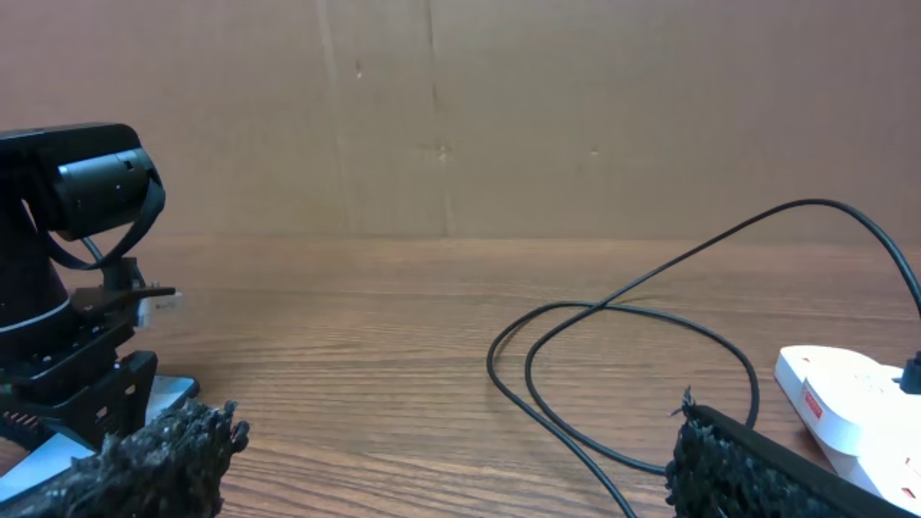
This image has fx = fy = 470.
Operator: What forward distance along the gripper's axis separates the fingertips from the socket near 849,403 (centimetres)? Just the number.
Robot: 13.6
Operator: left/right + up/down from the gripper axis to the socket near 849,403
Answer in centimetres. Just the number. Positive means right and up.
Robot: [+22.4, -11.5]
